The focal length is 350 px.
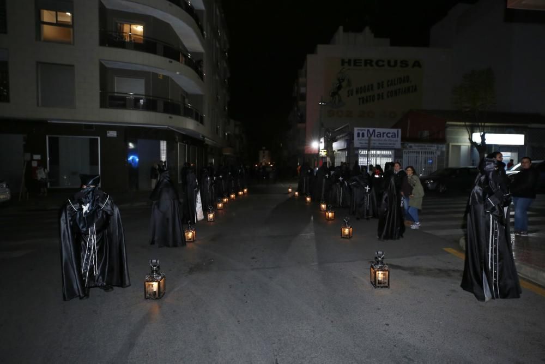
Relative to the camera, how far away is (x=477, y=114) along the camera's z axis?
24.8 m

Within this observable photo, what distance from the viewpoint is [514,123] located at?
81.4ft

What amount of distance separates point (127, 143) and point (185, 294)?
1807 cm

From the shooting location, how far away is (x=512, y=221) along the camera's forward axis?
10898mm

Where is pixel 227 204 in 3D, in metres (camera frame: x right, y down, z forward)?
(-2.03, 1.01, 15.90)

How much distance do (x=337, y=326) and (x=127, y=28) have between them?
2284 cm

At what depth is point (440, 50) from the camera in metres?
40.4

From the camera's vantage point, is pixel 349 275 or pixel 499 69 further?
pixel 499 69

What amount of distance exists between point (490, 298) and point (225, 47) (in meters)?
47.2

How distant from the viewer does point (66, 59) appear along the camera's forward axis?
19.1 metres

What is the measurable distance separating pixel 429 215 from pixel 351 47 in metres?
33.1

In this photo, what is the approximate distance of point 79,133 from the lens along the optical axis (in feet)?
65.8

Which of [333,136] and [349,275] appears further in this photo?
[333,136]

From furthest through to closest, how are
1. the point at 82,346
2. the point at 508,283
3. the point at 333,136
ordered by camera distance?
the point at 333,136
the point at 508,283
the point at 82,346

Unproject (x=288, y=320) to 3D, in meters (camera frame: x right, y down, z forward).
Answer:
(0.19, 1.65, 4.20)

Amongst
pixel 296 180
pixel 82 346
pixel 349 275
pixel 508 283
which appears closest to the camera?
pixel 82 346

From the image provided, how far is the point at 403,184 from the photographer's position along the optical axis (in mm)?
9812

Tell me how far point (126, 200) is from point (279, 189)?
11011 millimetres

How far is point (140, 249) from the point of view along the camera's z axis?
25.1 feet

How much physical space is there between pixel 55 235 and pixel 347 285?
7.67 m

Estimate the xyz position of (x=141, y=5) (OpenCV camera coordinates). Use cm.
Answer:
(-756, -1020, 2041)

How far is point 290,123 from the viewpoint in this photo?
78.9 meters

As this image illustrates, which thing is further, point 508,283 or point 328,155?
point 328,155
